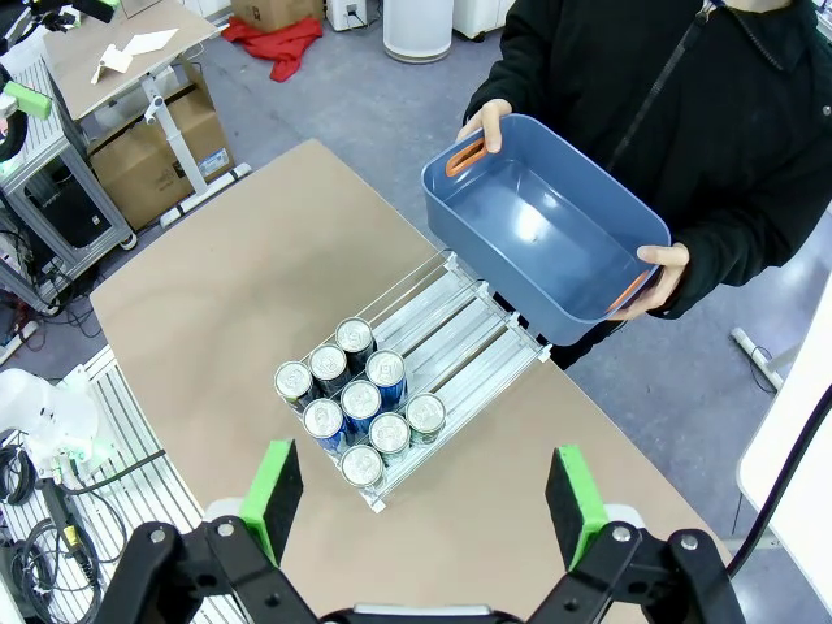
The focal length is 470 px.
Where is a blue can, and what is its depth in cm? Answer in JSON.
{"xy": [385, 364], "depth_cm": 60.5}
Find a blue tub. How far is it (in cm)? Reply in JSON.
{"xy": [538, 220], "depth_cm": 62.7}
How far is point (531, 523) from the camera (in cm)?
65.2
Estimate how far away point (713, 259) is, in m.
0.506
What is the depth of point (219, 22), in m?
2.652
